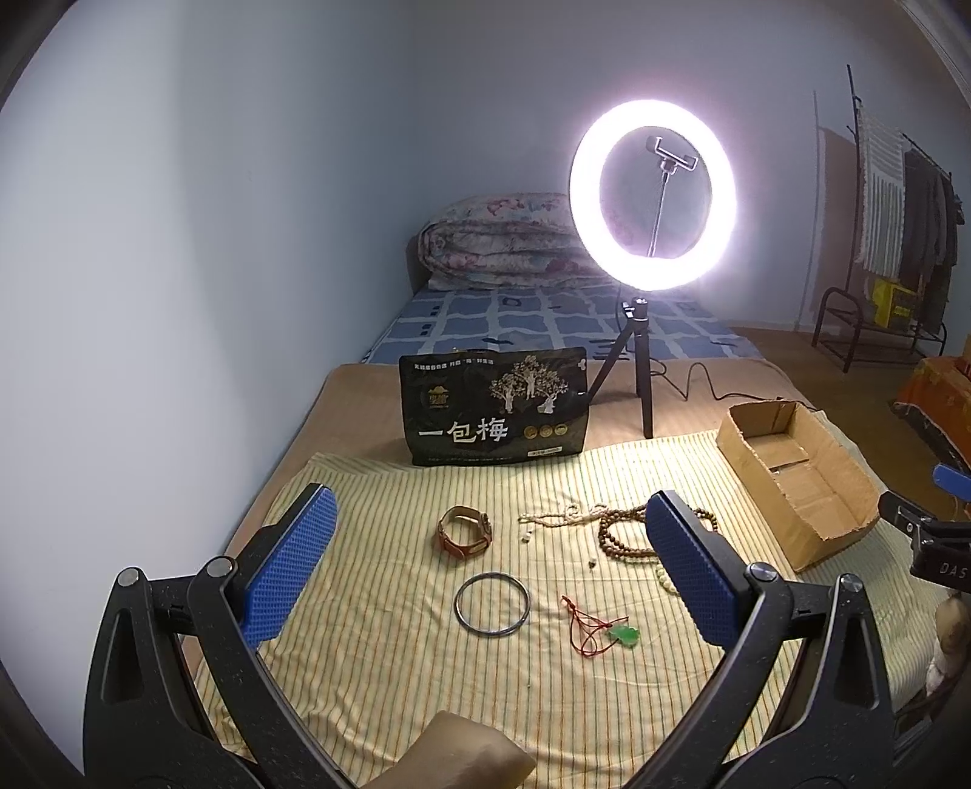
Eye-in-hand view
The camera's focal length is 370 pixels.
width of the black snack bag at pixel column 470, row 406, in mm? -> approx. 148 millimeters
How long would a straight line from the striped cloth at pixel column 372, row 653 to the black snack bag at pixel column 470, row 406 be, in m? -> approx. 0.309 meters
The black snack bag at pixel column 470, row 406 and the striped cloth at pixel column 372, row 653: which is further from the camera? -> the black snack bag
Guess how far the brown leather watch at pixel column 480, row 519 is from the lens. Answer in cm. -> approx. 39.3 centimeters
